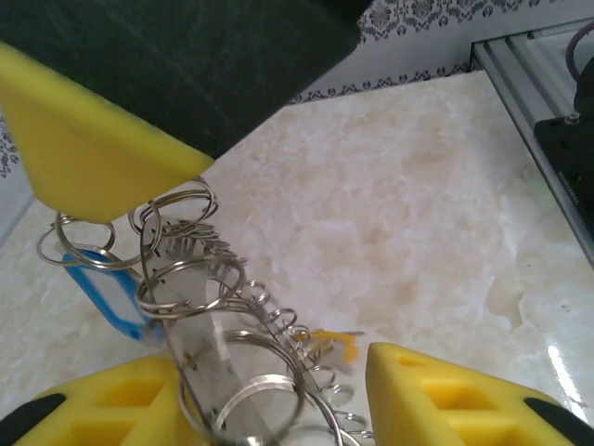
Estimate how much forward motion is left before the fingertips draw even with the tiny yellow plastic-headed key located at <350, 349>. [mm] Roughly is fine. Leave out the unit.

161

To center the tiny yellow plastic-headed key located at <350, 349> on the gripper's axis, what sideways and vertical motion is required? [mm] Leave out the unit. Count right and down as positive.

48, 156

